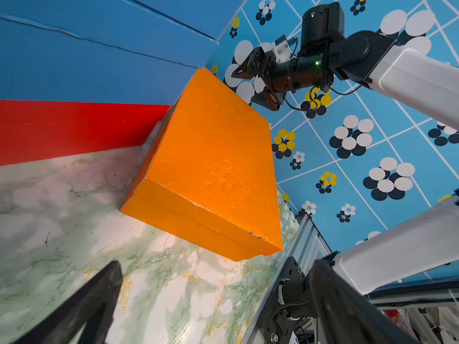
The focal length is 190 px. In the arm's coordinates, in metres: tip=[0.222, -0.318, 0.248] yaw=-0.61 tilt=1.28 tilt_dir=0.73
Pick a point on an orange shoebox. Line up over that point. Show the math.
Orange shoebox: at (202, 192)
Where the gripper would land: (94, 316)
Offset right in the picture ≈ 0.068 m
Offset up in the picture ≈ 0.130 m
Picture right, in the arm's axes = (cos(yaw), sin(yaw)) = (cos(-0.61), sin(-0.61)) = (0.820, -0.573)
Picture up, in the arm's axes = (-sin(yaw), cos(yaw)) = (0.573, 0.820)
Move = offset right * picture right + offset up * picture up = 0.068 * (0.820, -0.573) + 0.130 * (0.573, 0.820) = (0.130, 0.068) m
Target = tip + move = (0.222, -0.318) + (0.130, 0.068) = (0.352, -0.250) m
Length of the move = sqrt(0.130^2 + 0.068^2) = 0.147 m
Lined up to begin with (within 0.02 m)? 0.147 >= 0.02, so no
